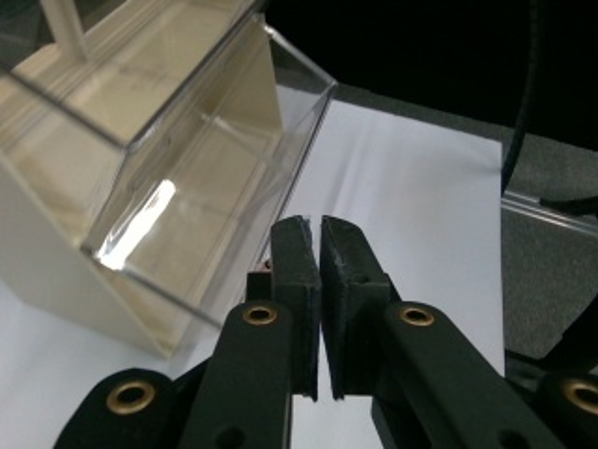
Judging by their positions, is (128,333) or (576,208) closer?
(128,333)

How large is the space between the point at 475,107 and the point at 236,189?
43.19 inches

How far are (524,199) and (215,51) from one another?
139.9 centimetres

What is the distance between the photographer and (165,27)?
0.314 meters

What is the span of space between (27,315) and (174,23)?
257 millimetres

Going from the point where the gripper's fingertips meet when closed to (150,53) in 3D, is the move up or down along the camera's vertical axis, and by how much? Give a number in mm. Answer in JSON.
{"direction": "up", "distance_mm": 133}

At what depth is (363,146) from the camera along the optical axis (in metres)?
0.449

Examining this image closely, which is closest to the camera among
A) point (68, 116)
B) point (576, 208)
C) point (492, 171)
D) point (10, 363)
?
point (68, 116)

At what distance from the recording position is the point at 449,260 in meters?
0.373

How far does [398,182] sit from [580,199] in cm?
125.9

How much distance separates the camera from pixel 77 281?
0.227 metres

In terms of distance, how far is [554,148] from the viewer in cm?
151.1

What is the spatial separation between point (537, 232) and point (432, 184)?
1.034 meters

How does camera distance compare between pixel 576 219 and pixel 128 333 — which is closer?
pixel 128 333

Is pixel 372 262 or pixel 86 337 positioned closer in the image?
pixel 372 262

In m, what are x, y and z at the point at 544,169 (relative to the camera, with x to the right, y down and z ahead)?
(0.847, -0.191, 1.442)

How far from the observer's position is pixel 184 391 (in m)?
0.060

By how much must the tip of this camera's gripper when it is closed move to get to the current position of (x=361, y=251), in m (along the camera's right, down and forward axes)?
(0.011, -0.002, -0.023)

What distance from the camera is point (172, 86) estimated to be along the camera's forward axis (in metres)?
0.268

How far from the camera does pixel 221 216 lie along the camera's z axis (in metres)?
0.371

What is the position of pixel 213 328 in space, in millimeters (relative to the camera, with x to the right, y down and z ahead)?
(-65, 78, 304)

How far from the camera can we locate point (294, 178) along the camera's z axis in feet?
1.004

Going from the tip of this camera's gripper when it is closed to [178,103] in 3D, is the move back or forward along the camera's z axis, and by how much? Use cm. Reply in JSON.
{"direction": "forward", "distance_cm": 4.6}

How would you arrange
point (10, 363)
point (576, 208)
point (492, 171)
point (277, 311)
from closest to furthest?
point (277, 311), point (10, 363), point (492, 171), point (576, 208)

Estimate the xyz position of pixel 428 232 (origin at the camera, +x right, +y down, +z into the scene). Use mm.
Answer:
(122, 8, 390)

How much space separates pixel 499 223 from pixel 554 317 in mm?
887

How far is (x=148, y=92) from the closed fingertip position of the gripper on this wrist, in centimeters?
20.4
